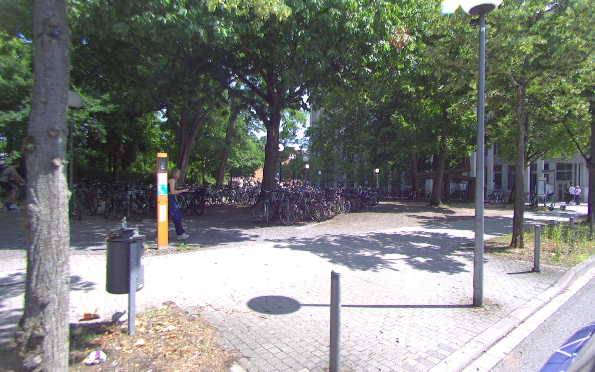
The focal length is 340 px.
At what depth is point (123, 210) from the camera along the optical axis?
35.5 ft

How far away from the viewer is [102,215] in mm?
11895

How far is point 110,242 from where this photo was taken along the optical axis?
22.5ft

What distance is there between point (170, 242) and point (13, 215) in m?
7.76

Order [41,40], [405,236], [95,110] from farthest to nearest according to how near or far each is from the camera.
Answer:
[95,110]
[405,236]
[41,40]

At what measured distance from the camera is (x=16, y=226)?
29.3 ft

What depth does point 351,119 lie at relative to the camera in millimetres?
34806

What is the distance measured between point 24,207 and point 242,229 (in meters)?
10.9

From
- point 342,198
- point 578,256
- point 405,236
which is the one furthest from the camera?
point 342,198

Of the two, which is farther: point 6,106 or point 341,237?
point 6,106

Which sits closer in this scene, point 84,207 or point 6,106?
point 84,207

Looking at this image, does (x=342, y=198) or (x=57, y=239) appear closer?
(x=57, y=239)

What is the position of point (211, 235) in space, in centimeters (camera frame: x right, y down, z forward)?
(-209, 116, 817)

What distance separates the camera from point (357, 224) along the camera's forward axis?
1115 centimetres

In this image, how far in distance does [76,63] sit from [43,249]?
5390 millimetres

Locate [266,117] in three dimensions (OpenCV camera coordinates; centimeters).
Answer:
(-135, -288, 1478)

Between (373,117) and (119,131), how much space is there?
27.3 meters

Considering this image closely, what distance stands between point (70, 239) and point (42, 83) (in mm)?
6356

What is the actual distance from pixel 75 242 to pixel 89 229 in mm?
1873

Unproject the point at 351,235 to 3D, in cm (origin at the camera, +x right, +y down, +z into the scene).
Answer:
(142, 125, 876)

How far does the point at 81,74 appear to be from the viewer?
210 cm

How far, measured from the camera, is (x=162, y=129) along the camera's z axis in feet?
143

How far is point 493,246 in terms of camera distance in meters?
7.65
